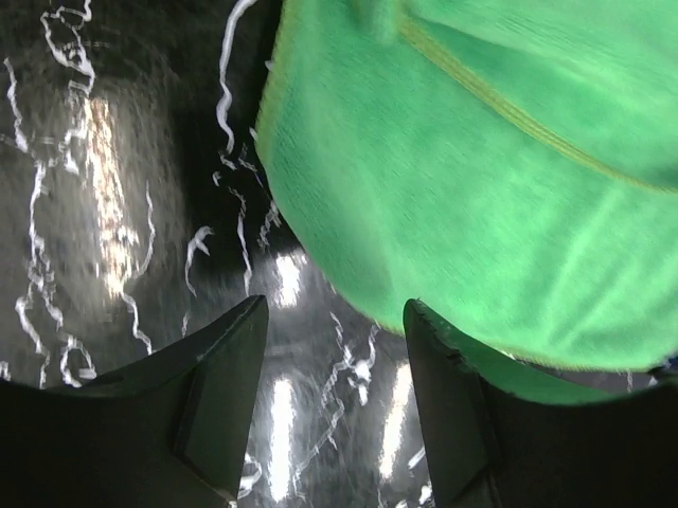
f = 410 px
- Can you confirm the jaws are lined up with the green towel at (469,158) to within 2.9 centimetres? (yes/no)
- no
- Depth reading at the green towel?
- 17 centimetres
